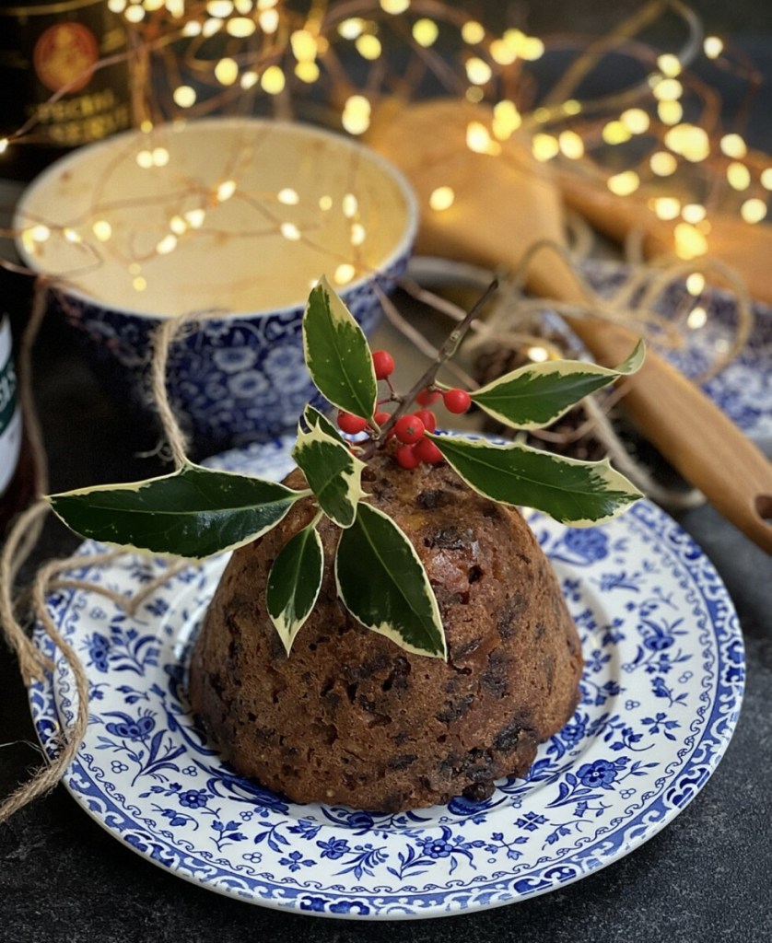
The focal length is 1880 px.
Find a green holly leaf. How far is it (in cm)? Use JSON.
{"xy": [179, 511], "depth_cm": 63.1}
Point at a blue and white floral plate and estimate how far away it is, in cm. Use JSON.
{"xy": [438, 847], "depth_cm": 64.8}
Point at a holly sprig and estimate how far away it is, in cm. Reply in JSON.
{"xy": [341, 489], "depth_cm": 60.9}
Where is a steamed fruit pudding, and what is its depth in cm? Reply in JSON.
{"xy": [381, 581], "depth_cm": 62.4}
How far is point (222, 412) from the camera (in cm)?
84.9
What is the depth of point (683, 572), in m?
0.76
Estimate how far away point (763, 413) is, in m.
0.91
